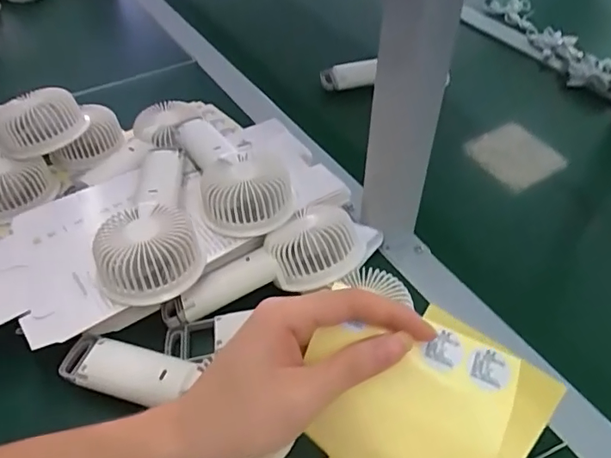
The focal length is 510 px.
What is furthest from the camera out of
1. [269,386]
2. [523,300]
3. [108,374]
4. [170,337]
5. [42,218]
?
[523,300]

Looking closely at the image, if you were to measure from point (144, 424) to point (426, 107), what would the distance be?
0.312 m

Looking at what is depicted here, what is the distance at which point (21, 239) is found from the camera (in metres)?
0.463

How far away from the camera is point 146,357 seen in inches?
15.51

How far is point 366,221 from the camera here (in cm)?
50.4

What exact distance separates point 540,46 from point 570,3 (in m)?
0.556

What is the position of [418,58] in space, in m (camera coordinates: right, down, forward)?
(0.084, -0.126, 0.378)

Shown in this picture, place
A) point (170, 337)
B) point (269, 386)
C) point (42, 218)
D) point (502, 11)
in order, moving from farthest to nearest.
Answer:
point (502, 11), point (42, 218), point (170, 337), point (269, 386)

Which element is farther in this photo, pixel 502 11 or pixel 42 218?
pixel 502 11

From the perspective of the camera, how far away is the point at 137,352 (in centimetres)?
39.8

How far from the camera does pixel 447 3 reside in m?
0.345

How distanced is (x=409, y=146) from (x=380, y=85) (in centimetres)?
7.3

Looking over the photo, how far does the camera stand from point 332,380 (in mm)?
260

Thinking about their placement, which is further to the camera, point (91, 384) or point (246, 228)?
point (246, 228)

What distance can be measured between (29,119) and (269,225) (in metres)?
0.274

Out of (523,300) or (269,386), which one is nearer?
(269,386)

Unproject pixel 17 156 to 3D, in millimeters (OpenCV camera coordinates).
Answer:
(-300, -76, 530)

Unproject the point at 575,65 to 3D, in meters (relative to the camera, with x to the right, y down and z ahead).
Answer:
(0.379, -0.229, 0.715)

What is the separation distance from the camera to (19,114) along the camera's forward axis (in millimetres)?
534

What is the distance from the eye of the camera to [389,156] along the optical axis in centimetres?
45.8

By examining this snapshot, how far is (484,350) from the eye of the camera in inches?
10.98

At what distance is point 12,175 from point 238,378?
38.9 cm

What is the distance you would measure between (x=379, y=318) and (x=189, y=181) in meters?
0.300
